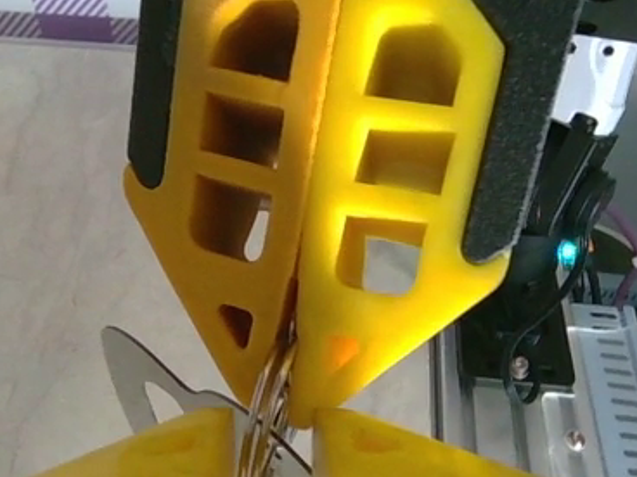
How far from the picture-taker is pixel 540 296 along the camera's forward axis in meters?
0.462

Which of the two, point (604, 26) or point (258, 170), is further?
point (604, 26)

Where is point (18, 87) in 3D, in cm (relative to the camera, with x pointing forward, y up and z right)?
(62.9, 14.7, -29.1)

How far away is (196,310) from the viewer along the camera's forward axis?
0.305ft

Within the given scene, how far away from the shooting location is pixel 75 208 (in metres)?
0.528

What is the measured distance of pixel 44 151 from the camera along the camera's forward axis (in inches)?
22.46

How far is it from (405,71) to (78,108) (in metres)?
0.583

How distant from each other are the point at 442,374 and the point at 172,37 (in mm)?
392

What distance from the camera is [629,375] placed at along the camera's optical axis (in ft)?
1.485

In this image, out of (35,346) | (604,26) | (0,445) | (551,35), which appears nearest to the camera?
(551,35)

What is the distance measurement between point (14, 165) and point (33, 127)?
0.051m

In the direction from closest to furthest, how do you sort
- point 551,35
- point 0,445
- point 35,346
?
point 551,35, point 0,445, point 35,346

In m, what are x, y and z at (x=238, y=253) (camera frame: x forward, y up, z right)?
(0.100, -0.002, -0.012)

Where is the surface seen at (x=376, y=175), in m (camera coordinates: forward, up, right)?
(0.089, 0.008, 0.007)

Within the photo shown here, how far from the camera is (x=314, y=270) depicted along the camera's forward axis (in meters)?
0.087

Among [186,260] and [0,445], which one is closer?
[186,260]

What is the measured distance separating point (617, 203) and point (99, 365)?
410 mm

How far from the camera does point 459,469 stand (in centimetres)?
7.6

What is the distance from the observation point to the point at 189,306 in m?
0.093

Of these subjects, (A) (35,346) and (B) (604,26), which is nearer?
(B) (604,26)

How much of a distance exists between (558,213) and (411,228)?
1.135 ft

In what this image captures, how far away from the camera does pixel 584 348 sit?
465 mm

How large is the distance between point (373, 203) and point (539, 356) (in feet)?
1.291
